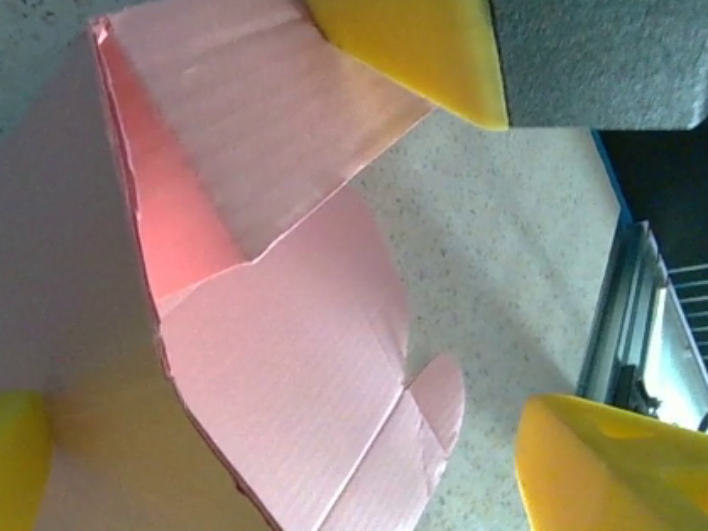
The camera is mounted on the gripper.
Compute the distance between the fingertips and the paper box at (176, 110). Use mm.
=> 47
